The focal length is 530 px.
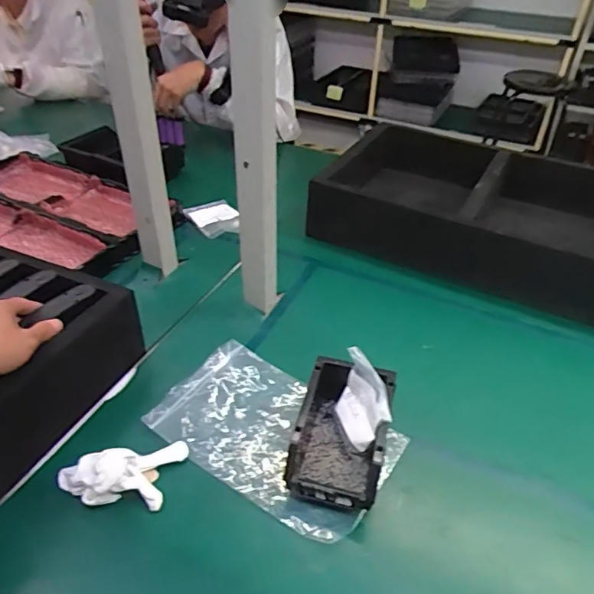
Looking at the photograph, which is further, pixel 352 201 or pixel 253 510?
pixel 352 201

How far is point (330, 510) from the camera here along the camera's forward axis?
579 mm

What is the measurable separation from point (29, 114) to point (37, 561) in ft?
5.476

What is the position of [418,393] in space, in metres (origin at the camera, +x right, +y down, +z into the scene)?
(0.173, 0.137, 0.749)

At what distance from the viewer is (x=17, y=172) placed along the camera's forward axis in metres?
1.283

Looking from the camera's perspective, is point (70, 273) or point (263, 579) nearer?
point (263, 579)

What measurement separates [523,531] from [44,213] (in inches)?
39.14

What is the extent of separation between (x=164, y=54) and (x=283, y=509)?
1.430 meters

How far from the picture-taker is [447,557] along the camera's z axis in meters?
0.556

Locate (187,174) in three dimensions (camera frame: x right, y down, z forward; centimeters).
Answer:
(-27.7, -31.0, 133.6)

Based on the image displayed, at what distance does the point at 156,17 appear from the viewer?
1359mm

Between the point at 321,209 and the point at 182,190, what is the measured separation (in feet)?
1.635

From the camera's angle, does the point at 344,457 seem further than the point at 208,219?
No

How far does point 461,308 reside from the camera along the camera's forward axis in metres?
0.857

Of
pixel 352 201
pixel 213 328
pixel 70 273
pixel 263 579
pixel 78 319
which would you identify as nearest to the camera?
pixel 263 579

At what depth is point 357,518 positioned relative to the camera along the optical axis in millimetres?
575

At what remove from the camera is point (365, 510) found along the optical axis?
1.905 feet

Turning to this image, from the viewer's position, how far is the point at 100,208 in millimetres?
1158

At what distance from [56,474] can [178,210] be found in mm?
639

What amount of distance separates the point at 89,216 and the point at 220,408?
65.7 centimetres

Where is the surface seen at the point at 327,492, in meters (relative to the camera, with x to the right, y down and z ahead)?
(0.033, 0.213, 0.574)

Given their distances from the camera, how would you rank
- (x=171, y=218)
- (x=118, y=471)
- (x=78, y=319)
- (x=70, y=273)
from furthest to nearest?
(x=171, y=218) → (x=70, y=273) → (x=78, y=319) → (x=118, y=471)

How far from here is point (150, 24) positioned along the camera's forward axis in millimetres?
1406
